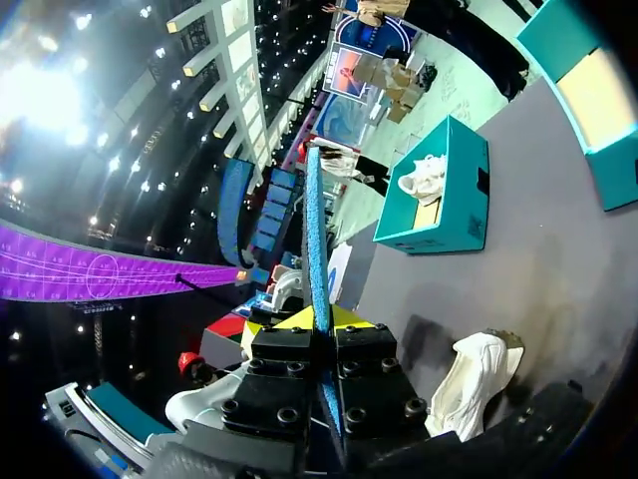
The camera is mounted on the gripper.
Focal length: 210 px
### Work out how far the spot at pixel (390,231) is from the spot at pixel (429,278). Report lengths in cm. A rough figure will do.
24

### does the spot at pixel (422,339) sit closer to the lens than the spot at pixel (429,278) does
Yes.

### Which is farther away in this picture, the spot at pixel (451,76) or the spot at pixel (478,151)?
spot at pixel (451,76)

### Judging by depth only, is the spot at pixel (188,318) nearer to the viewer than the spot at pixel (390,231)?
No.

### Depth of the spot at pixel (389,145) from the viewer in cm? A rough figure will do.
447

